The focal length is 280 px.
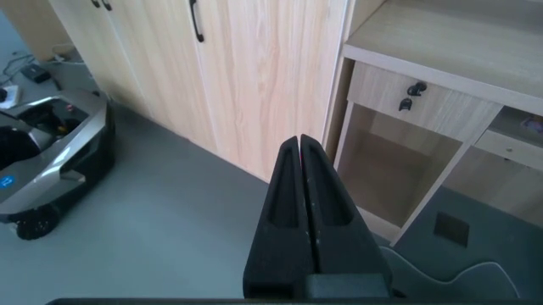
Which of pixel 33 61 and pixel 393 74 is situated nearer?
pixel 393 74

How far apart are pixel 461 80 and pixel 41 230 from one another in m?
1.28

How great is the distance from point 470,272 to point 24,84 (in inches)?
85.52

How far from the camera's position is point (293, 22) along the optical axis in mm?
606

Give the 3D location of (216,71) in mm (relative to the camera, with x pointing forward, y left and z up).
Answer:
(833, 161, 266)

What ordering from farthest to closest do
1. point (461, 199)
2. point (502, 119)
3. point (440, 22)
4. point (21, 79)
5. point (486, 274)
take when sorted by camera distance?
point (21, 79) > point (461, 199) > point (486, 274) > point (440, 22) > point (502, 119)

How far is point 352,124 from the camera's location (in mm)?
772

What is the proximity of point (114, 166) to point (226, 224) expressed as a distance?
1.863 feet

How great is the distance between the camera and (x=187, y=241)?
98.7cm

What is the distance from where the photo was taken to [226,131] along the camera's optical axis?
101.1 centimetres

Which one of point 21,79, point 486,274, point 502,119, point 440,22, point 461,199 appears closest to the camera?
point 502,119

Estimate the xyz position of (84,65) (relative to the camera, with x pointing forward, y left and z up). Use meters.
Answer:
(1.593, 1.055, 0.545)

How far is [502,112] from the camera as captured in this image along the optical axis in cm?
55.6

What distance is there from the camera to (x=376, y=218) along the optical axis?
0.96 metres

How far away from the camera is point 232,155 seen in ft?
3.58

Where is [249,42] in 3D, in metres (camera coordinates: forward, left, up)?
(0.703, 0.056, 0.297)

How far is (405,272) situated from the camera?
3.162 ft

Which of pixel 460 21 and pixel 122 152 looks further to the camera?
pixel 122 152

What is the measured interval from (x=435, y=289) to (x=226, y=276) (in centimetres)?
67.7

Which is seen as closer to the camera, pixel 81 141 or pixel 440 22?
pixel 440 22

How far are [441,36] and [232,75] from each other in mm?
519

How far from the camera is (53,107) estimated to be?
1121 mm

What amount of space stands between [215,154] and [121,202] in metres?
0.40
